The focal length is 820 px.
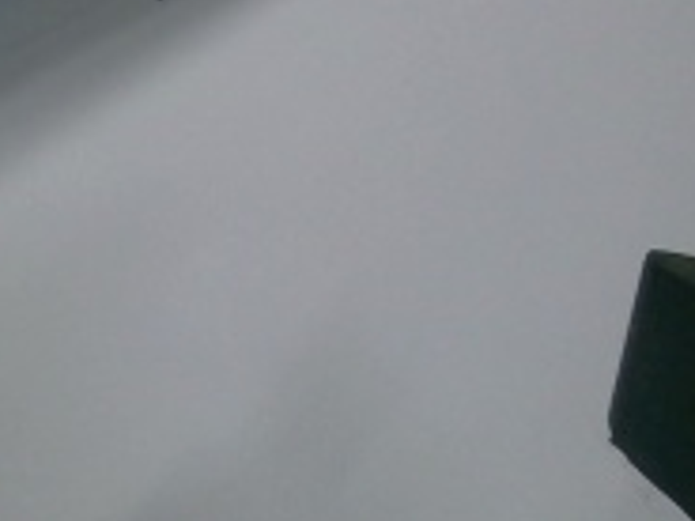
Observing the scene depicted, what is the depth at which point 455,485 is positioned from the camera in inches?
6.55

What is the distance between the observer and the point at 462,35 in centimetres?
26.4

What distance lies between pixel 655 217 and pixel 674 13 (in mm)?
97

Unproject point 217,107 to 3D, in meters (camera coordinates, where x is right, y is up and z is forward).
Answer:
(-0.036, 0.042, 0.223)

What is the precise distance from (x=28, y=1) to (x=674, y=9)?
206mm

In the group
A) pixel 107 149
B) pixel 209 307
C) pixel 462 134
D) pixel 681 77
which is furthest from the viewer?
pixel 681 77

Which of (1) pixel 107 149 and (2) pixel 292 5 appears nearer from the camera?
(1) pixel 107 149

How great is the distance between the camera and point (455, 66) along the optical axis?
253 mm

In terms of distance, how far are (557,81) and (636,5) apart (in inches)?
2.19

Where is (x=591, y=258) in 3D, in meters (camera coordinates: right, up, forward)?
(0.058, 0.000, 0.214)

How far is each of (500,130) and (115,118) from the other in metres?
0.105

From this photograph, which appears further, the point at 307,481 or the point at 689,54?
the point at 689,54

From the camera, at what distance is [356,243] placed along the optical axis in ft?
0.661

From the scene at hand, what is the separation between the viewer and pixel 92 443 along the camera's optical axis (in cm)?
15.5

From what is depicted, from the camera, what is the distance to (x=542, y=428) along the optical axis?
18.0cm

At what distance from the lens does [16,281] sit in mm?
174

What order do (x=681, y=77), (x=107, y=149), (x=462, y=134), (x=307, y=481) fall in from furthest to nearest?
1. (x=681, y=77)
2. (x=462, y=134)
3. (x=107, y=149)
4. (x=307, y=481)

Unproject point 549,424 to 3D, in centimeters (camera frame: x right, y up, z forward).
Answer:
(4.1, -3.5, 18.0)

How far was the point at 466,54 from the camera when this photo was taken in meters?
0.258

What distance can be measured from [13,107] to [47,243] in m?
0.049

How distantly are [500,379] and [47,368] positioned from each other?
9.7 cm

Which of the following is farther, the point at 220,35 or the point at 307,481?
the point at 220,35

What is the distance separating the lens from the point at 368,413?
0.172m
